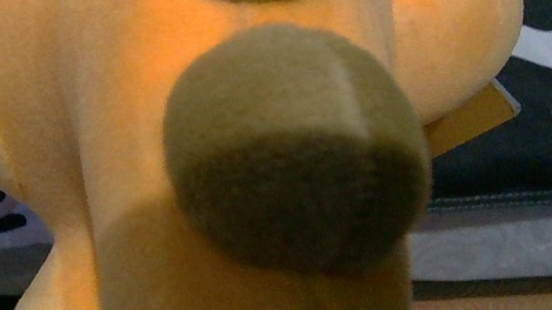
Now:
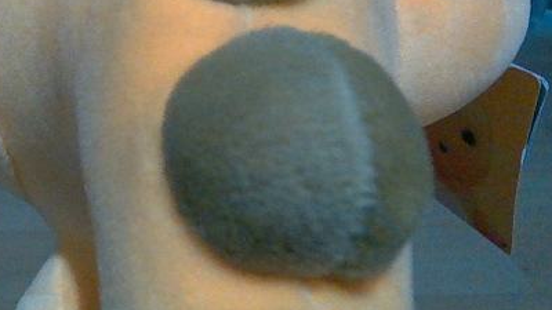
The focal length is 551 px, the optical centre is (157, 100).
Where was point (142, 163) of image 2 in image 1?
moved
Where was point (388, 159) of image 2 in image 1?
on the gripper
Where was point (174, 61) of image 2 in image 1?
moved
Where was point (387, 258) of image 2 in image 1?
on the gripper
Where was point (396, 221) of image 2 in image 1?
on the gripper
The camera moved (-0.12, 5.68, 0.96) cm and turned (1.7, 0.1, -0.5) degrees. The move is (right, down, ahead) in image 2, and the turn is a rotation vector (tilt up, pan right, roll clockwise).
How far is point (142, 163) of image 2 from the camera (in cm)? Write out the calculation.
In image 1: it moved, so can't triangulate
Depth by eye ≈ 6.2 cm
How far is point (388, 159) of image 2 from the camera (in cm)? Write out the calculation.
In image 1: it moves with the camera, so can't triangulate
Depth by eye ≈ 5.3 cm
